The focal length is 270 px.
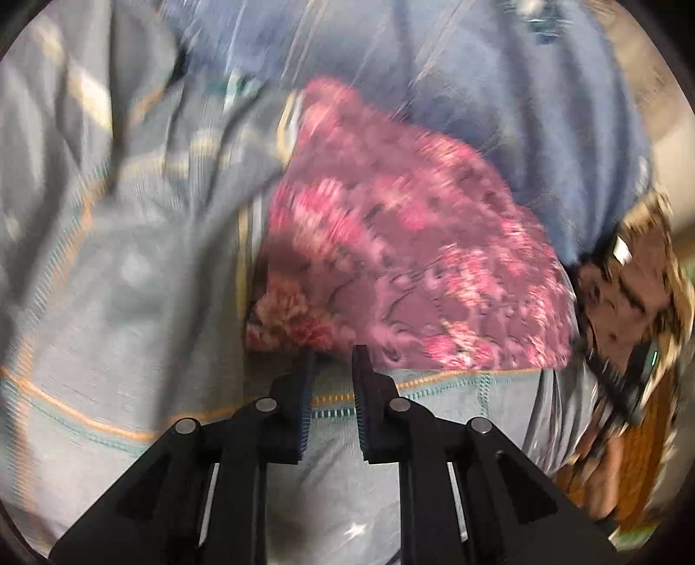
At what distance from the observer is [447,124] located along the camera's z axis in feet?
0.859

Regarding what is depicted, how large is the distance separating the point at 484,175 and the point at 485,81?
12.7 centimetres

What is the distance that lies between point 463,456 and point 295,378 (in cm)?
6.2

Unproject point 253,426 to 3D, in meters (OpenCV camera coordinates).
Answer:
(-0.025, 0.039, 0.065)

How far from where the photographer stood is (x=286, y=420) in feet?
0.236

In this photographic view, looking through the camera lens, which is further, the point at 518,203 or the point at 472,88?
the point at 518,203

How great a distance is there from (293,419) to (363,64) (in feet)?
1.009

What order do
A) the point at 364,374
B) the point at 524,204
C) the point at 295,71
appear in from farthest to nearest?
the point at 524,204 → the point at 295,71 → the point at 364,374

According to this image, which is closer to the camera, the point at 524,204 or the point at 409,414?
the point at 409,414

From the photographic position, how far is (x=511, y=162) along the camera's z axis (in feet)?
0.958

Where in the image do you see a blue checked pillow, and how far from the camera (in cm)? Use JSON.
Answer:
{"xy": [500, 96], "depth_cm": 22.1}

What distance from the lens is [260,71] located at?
20.7 cm

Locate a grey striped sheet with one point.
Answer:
[130,283]

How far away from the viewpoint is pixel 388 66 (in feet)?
0.679

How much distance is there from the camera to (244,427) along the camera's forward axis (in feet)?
0.212

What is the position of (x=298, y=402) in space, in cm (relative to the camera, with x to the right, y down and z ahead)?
(-1.3, 3.6, 7.8)

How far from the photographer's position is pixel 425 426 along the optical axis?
0.216 feet

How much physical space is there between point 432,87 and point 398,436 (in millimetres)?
325

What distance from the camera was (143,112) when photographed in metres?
0.160
